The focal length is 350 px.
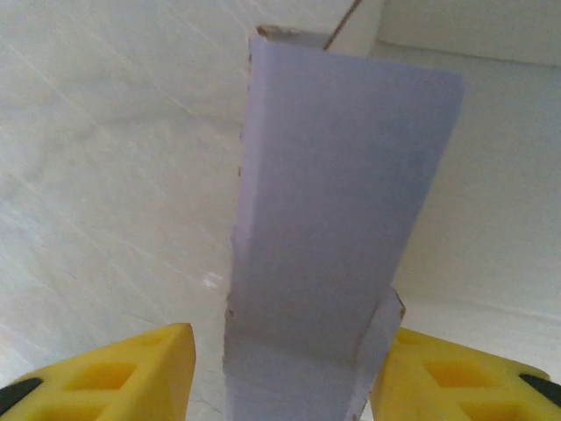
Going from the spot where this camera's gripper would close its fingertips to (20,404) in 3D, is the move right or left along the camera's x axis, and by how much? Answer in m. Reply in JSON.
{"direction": "left", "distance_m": 0.043}

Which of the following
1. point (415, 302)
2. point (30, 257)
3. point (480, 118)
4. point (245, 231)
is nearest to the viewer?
point (245, 231)

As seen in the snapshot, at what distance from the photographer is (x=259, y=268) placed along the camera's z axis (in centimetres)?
7.0

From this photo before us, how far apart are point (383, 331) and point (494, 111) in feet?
0.21

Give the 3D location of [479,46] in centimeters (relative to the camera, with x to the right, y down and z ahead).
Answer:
(5.2, -4.2, 8.7)

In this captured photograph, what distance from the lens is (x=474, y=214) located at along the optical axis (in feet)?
0.33

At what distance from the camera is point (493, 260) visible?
10.3 centimetres

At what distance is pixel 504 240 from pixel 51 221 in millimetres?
156

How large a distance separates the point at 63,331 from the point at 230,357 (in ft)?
0.35

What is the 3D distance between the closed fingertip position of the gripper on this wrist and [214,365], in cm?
5.9

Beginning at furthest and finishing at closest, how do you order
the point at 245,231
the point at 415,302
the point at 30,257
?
the point at 30,257 > the point at 415,302 > the point at 245,231

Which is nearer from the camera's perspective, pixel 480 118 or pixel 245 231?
pixel 245 231

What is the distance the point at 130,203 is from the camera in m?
0.12

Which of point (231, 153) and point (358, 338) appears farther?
point (231, 153)

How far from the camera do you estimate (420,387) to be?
0.198ft

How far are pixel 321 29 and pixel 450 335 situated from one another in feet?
0.34

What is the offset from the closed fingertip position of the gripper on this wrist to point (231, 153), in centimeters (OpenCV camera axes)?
(-1.4, -5.3, 1.5)

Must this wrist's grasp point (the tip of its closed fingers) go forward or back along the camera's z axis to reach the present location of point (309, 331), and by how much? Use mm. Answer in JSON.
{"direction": "back", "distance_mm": 18}

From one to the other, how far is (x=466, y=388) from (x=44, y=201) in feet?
0.47

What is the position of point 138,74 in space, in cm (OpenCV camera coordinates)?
(-4.2, -4.2, 10.6)

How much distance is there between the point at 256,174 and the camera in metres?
0.06

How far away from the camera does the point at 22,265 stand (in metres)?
0.14

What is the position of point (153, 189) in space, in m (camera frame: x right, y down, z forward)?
(-0.042, -0.007, 0.118)

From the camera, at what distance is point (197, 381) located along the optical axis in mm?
143

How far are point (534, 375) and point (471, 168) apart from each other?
0.05 metres

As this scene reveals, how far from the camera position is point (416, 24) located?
0.288 feet

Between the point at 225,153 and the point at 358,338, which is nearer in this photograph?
the point at 358,338
